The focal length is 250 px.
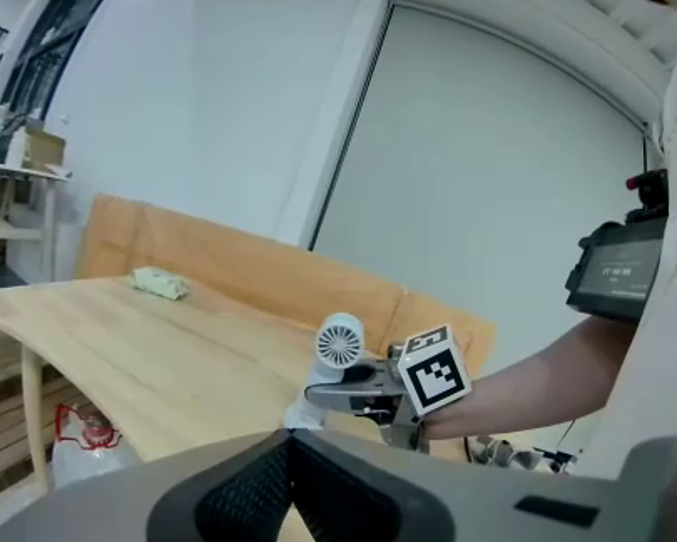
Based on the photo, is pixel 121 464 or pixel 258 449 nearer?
pixel 258 449

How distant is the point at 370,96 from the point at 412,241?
0.783m

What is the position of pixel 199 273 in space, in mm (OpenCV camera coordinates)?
(-583, -1, 964)

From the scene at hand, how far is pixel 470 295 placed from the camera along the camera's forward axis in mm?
1179

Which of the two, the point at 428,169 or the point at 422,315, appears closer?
the point at 422,315

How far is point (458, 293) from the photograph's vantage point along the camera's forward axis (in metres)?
1.184

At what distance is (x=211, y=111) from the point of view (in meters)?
1.034

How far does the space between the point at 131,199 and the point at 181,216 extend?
408 millimetres

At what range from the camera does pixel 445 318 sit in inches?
37.38

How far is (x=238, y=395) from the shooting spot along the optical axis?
0.365m

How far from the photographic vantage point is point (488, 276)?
1172 mm

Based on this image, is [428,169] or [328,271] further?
[428,169]

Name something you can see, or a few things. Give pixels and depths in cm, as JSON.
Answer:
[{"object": "fan", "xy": [340, 340], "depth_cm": 29.6}]

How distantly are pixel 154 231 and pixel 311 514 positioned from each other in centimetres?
126.7

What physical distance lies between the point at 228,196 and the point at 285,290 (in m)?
0.496

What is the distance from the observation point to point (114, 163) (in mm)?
1073

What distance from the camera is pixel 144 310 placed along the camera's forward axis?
51.3 centimetres

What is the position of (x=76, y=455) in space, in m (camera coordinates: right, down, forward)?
(-0.569, 0.405, 0.277)
